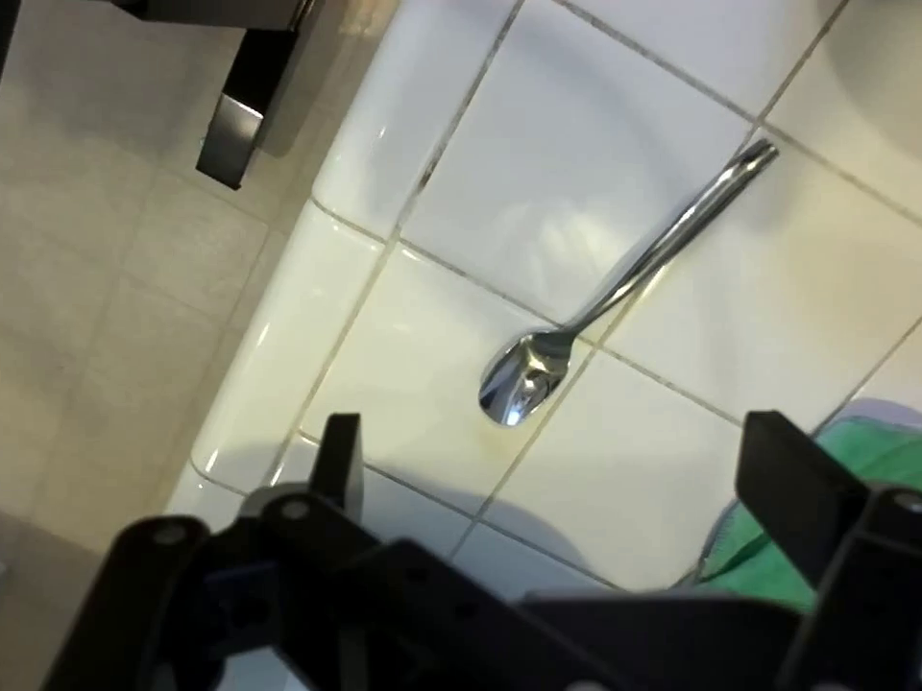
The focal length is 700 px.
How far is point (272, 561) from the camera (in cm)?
11.1
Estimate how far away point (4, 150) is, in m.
1.281
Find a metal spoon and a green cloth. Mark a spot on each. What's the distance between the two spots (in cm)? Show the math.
Metal spoon: at (526, 372), depth ≈ 31.6 cm
Green cloth: at (889, 454), depth ≈ 31.5 cm
Gap in the image plane ≈ 16.6 cm
Depth gap = 31.6 - 31.5 = 0.1 cm
Total distance = √(gap in the image plane² + depth gap²) = √(16.6² + 0.1²) = 16.6 cm
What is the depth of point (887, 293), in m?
0.301
